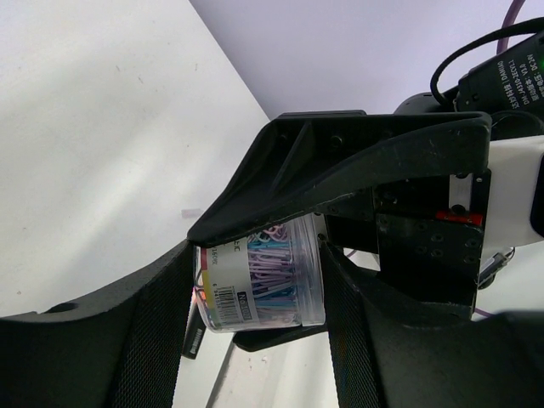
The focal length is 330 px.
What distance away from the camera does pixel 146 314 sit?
88mm

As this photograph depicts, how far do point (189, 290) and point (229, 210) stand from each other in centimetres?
3.6

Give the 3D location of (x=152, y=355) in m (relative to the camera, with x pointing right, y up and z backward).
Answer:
(-0.033, -0.042, -0.093)

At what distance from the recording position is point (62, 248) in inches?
14.17

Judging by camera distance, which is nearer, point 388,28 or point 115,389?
point 115,389

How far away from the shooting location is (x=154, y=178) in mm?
485

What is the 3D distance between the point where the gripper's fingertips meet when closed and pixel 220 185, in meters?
0.462

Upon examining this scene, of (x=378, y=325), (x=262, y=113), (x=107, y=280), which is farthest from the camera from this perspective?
(x=262, y=113)

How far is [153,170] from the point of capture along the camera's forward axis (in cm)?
48.8

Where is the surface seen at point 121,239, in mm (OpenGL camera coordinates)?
(-189, -42, -420)

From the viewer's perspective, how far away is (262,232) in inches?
5.25

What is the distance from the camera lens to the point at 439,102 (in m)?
0.225

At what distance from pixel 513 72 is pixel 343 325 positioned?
0.566 ft

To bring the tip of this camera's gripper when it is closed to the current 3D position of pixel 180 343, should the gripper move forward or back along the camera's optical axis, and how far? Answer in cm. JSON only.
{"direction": "back", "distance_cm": 2.8}

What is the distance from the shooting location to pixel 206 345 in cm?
48.1

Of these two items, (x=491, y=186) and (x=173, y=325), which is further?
(x=491, y=186)

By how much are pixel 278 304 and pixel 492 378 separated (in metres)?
0.099

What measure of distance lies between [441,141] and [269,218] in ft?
0.231

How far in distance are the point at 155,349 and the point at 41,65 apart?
0.438 metres

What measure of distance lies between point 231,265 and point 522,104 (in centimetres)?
17.3

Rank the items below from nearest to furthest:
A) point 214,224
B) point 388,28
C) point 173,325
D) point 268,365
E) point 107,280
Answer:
point 173,325, point 214,224, point 107,280, point 268,365, point 388,28

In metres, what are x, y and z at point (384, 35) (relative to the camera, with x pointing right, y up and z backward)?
(0.228, 0.343, -0.661)

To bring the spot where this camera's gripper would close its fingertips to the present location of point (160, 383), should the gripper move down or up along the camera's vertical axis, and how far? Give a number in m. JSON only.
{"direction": "down", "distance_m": 0.035}

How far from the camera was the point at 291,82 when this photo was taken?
2.540ft

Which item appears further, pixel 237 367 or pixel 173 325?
pixel 237 367

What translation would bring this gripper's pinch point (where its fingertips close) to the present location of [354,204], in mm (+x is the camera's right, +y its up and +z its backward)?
(52, 19, -34)

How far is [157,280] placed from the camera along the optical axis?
96 mm
